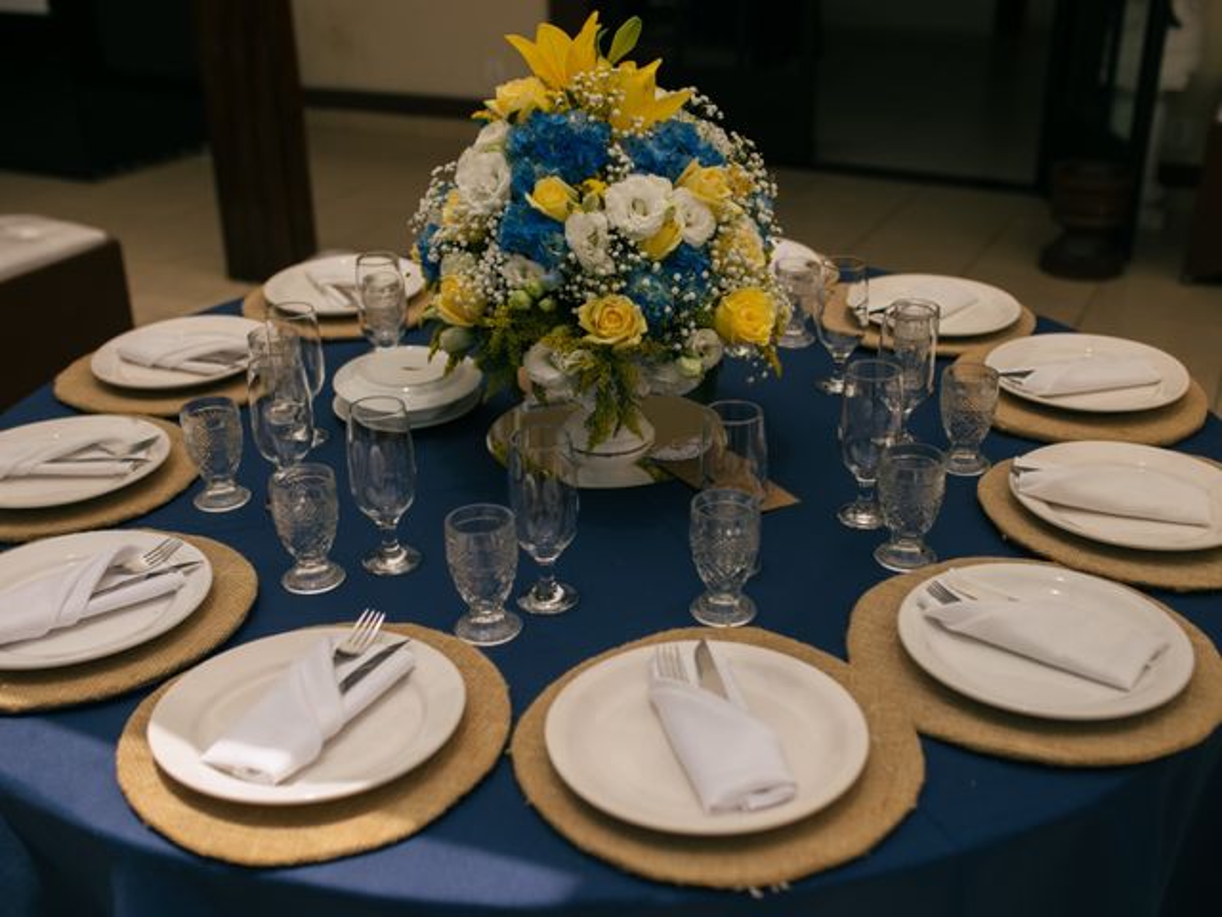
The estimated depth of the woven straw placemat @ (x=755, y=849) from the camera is 1.7 m.
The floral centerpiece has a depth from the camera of 2.1 m.
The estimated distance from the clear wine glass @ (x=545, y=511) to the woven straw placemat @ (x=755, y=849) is 0.4 m.
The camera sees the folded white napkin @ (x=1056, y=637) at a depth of 1.9 m.
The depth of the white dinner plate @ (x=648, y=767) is 1.8 m.
